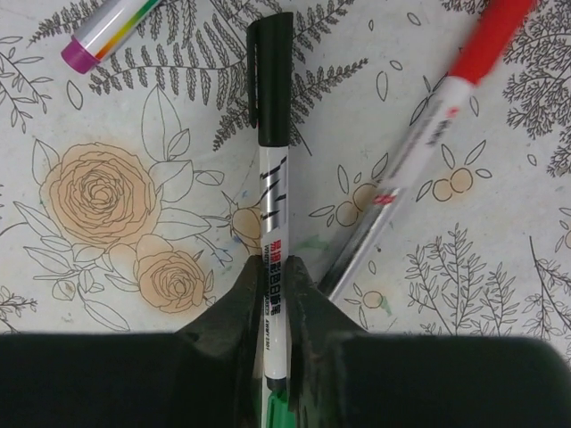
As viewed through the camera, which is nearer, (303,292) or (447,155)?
(303,292)

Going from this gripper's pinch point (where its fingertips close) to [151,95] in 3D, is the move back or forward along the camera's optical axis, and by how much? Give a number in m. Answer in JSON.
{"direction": "back", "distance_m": 0.018}

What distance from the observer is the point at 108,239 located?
143 millimetres

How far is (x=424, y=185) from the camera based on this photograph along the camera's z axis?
5.84 inches

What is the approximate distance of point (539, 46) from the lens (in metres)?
0.138

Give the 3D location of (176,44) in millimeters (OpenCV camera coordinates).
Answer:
(-36, -56, 127)

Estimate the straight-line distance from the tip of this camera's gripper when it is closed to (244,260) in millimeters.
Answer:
12

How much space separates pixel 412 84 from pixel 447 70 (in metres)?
0.013

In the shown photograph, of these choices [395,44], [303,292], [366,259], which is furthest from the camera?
[366,259]

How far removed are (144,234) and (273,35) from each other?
0.274 feet

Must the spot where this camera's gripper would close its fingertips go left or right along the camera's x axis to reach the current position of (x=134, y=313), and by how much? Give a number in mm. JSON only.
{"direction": "left", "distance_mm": 57}

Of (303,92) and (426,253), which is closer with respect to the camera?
(303,92)

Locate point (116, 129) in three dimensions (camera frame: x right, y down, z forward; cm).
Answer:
(-5.9, -2.9, 13.3)

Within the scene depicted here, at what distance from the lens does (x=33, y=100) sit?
12.8 cm

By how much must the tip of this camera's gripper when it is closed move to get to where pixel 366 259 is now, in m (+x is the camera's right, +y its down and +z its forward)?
(0.036, -0.002, 0.006)

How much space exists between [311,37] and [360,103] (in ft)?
0.092

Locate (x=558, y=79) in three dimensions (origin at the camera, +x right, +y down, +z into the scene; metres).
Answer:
(0.100, -0.049, 0.142)

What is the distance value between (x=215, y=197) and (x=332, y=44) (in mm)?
67

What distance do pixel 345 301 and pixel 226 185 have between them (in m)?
0.068

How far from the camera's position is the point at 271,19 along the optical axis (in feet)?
0.392

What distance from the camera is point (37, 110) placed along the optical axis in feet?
0.421

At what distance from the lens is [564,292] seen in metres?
0.168

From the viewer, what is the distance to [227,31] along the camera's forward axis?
5.02 inches

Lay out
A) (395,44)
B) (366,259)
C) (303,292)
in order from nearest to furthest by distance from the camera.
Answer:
1. (303,292)
2. (395,44)
3. (366,259)

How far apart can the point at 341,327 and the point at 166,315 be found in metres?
0.095

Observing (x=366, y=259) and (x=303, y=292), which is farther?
(x=366, y=259)

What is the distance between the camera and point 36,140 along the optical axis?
0.430ft
